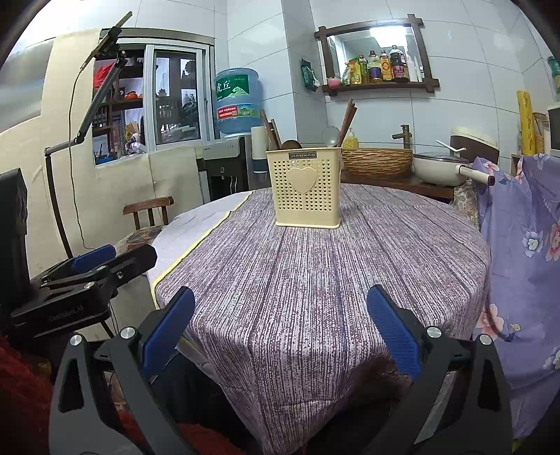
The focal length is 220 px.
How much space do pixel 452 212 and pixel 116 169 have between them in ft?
4.320

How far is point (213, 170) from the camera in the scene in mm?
1160

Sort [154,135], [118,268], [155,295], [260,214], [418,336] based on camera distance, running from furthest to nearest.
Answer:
[154,135]
[260,214]
[155,295]
[118,268]
[418,336]

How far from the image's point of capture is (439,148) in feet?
3.149

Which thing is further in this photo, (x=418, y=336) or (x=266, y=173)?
(x=266, y=173)

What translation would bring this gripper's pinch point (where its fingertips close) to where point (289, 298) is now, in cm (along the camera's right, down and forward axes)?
(0.9, 4.4, 10.3)

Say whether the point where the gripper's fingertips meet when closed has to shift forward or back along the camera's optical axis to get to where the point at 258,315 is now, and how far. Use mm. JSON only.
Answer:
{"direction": "forward", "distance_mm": 79}

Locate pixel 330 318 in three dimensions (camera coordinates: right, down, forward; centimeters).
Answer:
(4.9, 9.1, 19.4)

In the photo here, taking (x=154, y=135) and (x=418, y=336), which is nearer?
(x=418, y=336)

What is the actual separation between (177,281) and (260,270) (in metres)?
0.121

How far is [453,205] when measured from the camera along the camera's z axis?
66.6 centimetres

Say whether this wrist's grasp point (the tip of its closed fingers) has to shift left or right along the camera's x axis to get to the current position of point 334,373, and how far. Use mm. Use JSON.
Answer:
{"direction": "right", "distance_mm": 46}

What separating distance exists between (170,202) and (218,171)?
365 mm

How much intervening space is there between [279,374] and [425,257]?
25.9 centimetres

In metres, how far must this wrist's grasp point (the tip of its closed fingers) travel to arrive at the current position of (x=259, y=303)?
0.112

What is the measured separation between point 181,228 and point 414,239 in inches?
19.72

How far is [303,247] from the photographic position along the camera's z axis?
0.346 m

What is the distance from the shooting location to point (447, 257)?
0.256 meters

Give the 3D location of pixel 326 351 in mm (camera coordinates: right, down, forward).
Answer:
(39, 107, 158)

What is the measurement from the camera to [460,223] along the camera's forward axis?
362 mm

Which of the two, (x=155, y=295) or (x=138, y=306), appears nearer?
(x=155, y=295)

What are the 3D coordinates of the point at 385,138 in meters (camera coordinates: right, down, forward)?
(0.652, -0.548, 1.151)

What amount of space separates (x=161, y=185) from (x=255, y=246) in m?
0.921

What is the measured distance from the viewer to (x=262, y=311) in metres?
0.214

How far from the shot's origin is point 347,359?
152mm

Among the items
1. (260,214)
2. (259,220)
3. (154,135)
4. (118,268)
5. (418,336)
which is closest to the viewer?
(418,336)

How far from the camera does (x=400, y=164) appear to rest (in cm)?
85.7
